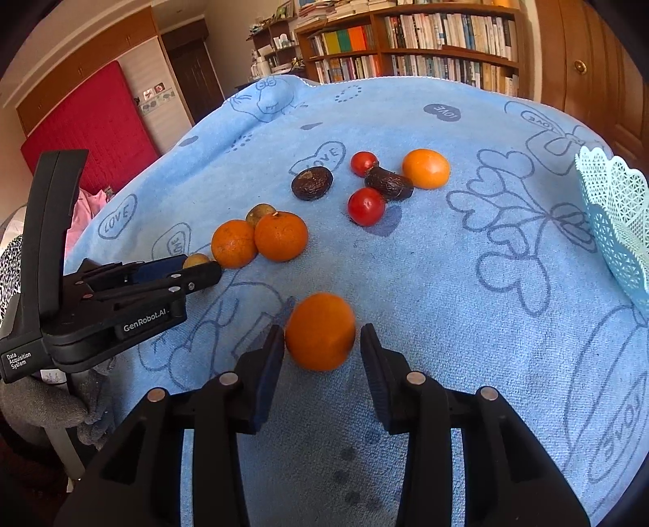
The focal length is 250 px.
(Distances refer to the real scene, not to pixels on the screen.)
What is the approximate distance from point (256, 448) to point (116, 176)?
10.898 ft

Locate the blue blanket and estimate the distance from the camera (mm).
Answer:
(446, 283), 142 mm

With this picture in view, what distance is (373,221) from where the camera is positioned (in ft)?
0.595

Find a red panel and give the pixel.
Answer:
(89, 121)

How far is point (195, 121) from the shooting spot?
339.5 centimetres

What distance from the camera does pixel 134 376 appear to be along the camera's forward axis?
0.140 meters

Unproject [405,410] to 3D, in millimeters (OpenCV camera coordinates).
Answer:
(25, 44, 64)

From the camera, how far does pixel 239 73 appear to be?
9.337 ft

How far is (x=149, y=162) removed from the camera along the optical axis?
94.08 inches

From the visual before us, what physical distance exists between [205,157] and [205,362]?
32.0 centimetres

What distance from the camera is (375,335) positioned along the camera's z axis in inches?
4.12

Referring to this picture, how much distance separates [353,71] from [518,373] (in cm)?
184.1

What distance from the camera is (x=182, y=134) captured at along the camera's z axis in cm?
273.8

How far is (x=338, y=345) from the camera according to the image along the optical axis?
4.12 inches

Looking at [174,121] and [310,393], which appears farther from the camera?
[174,121]

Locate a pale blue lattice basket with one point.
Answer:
(612,219)

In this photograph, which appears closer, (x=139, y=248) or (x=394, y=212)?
(x=394, y=212)

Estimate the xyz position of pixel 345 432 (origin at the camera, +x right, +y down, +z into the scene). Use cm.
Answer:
(1.1, 8.0, 10.1)

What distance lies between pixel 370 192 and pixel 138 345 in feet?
0.733

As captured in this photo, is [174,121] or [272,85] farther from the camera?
[174,121]
